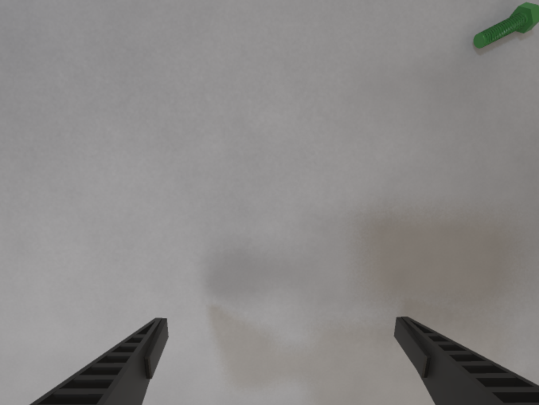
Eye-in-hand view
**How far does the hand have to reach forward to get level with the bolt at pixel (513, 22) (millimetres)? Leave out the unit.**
40

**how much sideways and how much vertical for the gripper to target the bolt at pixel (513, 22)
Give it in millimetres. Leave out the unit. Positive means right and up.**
[92, 110]

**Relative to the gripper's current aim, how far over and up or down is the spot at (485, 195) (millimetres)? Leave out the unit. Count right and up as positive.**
[100, 39]

